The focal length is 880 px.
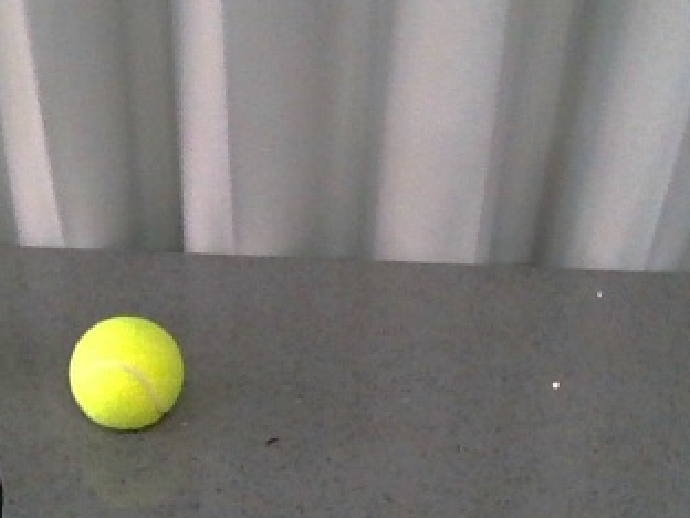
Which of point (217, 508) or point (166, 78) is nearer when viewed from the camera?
point (217, 508)

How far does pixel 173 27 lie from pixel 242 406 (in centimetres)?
28.7

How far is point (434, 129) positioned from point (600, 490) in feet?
0.99

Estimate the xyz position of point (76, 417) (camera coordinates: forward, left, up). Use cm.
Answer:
(53.2, 16.6, -9.8)

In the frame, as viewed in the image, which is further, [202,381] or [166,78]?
[166,78]

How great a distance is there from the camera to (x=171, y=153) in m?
0.71

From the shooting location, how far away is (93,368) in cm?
49.9

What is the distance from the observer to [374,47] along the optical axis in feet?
2.19

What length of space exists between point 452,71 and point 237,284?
0.749 feet

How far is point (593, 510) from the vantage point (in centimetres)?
49.1

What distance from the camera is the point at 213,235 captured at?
733 millimetres

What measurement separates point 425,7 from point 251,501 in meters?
0.37

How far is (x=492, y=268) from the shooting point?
0.73m

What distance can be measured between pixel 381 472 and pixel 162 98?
0.35 metres

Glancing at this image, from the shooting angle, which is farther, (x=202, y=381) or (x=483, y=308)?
(x=483, y=308)

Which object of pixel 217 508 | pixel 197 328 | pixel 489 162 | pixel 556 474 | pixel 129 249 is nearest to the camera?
pixel 217 508

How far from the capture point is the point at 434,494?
49.5 centimetres

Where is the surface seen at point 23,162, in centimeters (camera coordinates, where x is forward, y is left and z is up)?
(69.1, 25.8, 7.7)

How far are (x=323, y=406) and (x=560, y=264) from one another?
300 millimetres

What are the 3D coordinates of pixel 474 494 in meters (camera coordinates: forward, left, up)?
(0.497, -0.072, -0.132)

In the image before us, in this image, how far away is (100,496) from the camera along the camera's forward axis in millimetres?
476

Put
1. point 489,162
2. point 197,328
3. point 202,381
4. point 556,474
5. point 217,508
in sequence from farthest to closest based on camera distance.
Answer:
point 489,162 → point 197,328 → point 202,381 → point 556,474 → point 217,508

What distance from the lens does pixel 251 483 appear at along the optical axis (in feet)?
1.61
